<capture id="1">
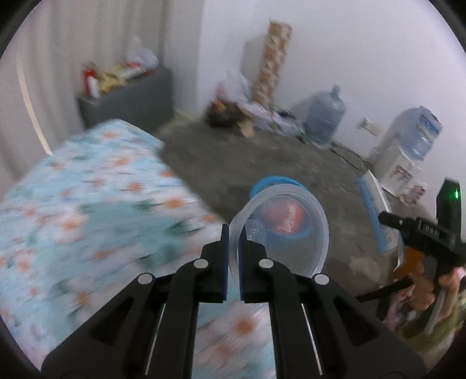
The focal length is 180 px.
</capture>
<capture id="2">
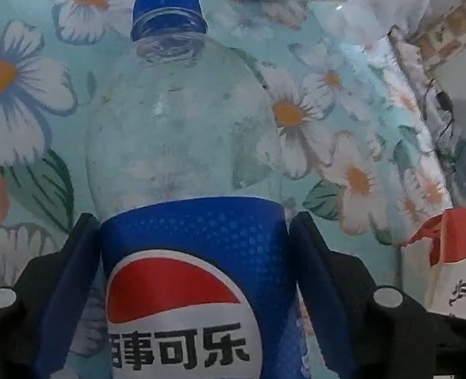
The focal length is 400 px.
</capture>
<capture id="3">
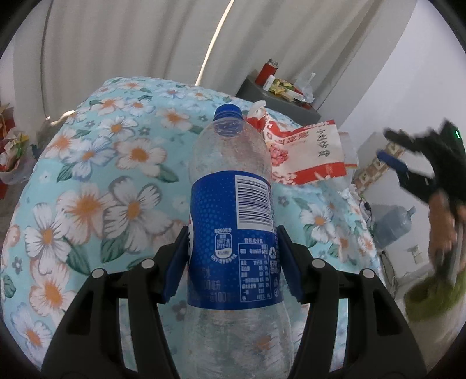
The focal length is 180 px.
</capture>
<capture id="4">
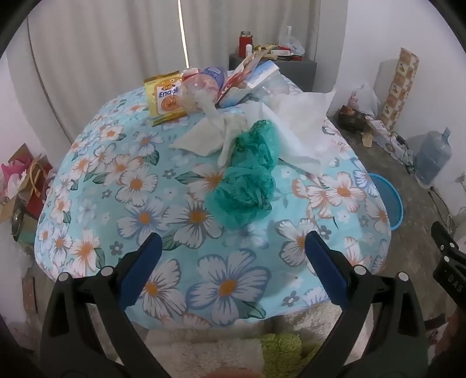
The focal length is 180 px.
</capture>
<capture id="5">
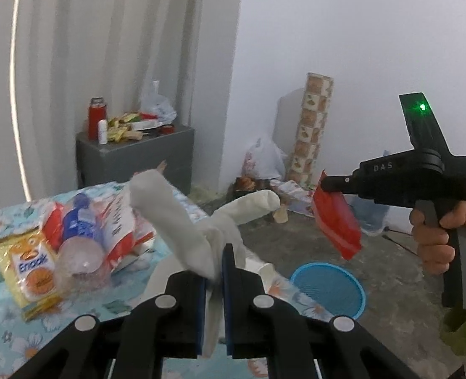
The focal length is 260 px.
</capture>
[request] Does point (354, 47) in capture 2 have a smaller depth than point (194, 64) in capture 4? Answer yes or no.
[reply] yes
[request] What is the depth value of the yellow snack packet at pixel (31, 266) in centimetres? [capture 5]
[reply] 23.7
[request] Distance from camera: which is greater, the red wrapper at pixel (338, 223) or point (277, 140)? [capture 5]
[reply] point (277, 140)
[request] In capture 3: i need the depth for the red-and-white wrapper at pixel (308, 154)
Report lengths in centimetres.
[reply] 28.1
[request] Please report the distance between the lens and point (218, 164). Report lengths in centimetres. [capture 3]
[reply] 10.9
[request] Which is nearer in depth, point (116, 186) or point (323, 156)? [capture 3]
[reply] point (116, 186)
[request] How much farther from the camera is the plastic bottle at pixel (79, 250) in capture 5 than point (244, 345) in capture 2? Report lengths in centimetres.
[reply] 15.8
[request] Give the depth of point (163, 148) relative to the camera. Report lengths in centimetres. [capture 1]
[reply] 99.3
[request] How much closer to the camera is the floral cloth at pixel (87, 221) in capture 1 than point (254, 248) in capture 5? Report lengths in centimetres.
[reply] 99.0
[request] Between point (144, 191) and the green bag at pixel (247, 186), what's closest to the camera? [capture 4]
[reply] green bag at pixel (247, 186)
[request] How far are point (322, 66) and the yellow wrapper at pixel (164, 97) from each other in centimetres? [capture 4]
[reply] 132.4
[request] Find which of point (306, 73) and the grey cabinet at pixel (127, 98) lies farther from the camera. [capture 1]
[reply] point (306, 73)
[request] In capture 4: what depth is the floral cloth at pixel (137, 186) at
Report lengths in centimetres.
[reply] 21.7
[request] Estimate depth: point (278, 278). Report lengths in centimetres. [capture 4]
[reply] 14.3
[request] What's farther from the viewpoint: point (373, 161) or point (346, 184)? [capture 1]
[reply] point (373, 161)
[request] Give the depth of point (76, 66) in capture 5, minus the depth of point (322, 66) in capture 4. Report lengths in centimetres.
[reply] -16.2
